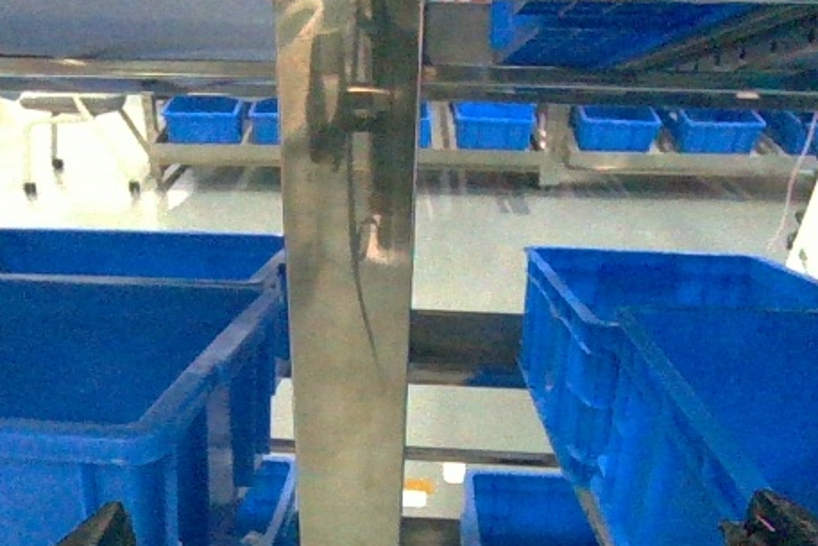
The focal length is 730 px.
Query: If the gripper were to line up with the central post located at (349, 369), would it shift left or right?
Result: left
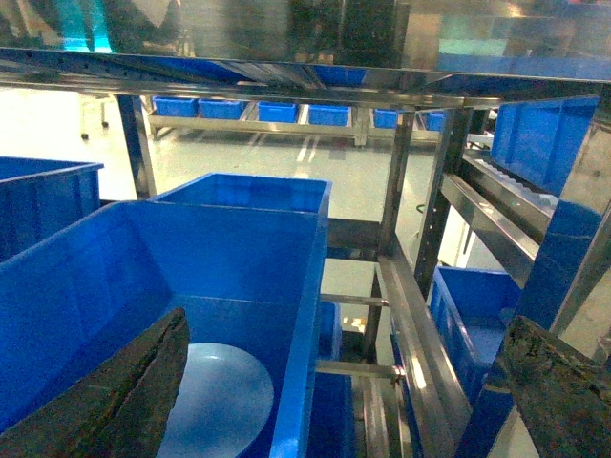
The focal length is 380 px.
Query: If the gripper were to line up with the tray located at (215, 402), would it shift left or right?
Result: left
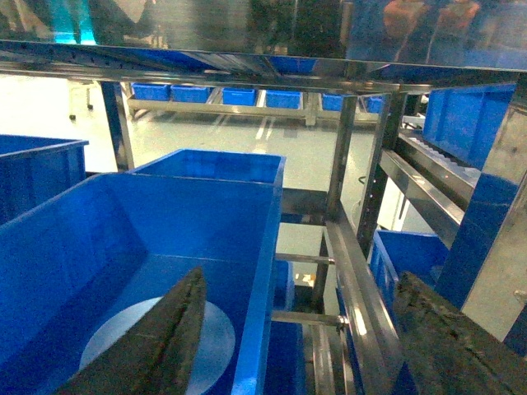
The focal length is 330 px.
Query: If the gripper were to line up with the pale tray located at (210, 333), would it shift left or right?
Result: left
